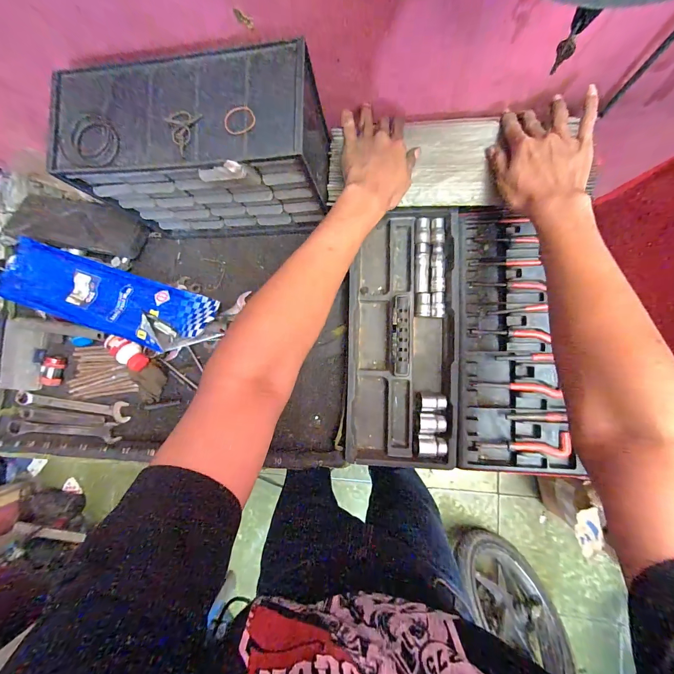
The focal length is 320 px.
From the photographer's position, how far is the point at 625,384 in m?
0.238

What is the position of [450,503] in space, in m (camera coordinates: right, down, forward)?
(0.421, 0.617, 1.182)

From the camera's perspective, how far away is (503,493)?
1.170 m

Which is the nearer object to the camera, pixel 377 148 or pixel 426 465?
pixel 377 148

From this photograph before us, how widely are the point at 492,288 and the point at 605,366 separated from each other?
0.823 feet

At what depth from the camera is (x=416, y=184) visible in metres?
0.438

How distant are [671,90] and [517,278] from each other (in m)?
0.307

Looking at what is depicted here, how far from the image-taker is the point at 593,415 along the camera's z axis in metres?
0.252

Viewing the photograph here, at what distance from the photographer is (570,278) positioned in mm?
298

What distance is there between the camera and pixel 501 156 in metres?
0.402

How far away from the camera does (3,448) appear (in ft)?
1.852

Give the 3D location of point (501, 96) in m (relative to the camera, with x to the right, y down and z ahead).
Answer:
(0.229, -0.334, 0.442)

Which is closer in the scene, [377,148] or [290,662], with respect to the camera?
[290,662]

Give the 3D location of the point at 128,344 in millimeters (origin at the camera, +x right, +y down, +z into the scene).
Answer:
(-340, 12, 520)

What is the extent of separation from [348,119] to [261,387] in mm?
327

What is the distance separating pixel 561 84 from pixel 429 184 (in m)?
0.200

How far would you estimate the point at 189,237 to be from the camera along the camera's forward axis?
0.558 metres

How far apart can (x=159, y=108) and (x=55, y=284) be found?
0.361 metres

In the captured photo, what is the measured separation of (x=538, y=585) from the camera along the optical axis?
3.488 feet

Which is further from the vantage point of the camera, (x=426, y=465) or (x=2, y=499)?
(x=2, y=499)

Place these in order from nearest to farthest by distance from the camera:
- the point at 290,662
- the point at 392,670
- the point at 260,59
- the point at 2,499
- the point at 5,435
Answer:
the point at 290,662, the point at 392,670, the point at 260,59, the point at 5,435, the point at 2,499

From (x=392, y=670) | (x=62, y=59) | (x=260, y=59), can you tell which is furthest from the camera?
(x=62, y=59)

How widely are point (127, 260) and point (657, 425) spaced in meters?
0.705
